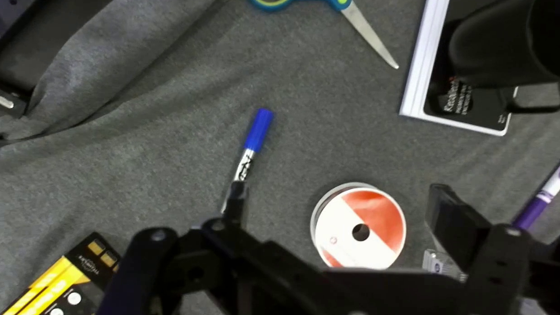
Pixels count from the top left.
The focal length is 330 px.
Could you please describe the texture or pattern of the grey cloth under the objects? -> The cloth is a soft, finely speckled heathered grey with some folds at the upper left.
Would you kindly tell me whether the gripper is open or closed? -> The gripper is open, with a wide gap between its two black fingers.
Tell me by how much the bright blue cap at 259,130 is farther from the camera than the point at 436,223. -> The difference in camera distance, the bright blue cap at 259,130 minus the point at 436,223, is 19.0 cm.
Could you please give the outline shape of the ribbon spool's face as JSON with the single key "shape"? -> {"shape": "circle"}
